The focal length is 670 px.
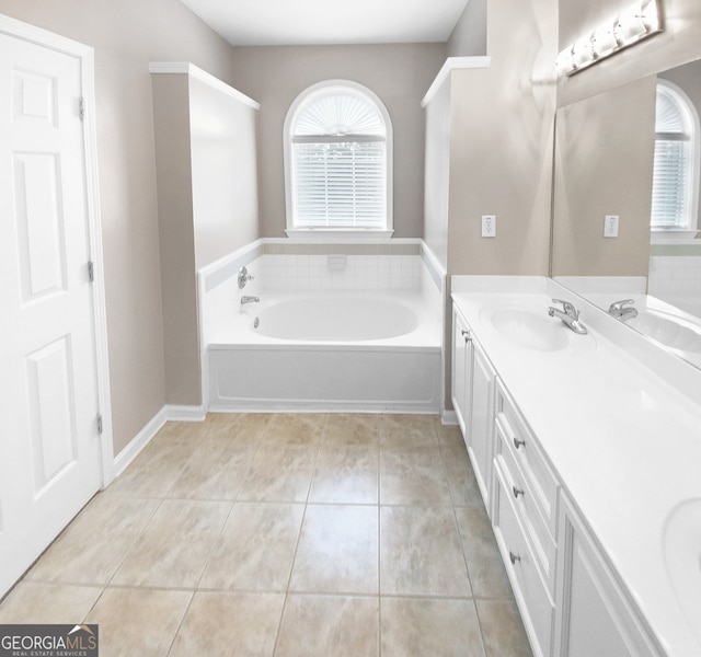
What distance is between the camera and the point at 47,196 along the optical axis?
2.54 meters

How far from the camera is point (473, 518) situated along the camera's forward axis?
9.26ft

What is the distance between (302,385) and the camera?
4078 millimetres

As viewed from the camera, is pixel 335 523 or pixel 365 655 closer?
pixel 365 655

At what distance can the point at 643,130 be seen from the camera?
92.4 inches

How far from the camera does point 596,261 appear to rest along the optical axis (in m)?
2.84

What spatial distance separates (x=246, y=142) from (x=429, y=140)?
1364 millimetres

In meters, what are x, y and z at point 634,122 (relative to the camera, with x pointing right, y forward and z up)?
(1.03, 2.43, 0.74)

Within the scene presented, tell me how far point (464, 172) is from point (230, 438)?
193cm

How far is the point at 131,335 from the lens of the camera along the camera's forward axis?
11.3ft

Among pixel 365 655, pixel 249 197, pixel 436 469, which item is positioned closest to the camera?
pixel 365 655

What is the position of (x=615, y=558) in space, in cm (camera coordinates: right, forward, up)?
(45, 114, -39)

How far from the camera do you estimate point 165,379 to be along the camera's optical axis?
3959 mm

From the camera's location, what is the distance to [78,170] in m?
2.78

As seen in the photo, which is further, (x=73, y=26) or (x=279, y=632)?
(x=73, y=26)

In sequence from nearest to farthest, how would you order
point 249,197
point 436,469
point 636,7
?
point 636,7, point 436,469, point 249,197

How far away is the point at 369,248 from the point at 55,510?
347cm

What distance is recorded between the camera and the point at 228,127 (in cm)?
449

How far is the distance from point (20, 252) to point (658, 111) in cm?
223

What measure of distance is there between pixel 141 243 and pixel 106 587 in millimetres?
1815

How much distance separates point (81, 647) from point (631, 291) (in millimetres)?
2202

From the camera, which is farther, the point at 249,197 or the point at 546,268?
the point at 249,197

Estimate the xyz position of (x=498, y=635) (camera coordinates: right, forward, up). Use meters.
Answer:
(0.46, 2.10, -0.96)
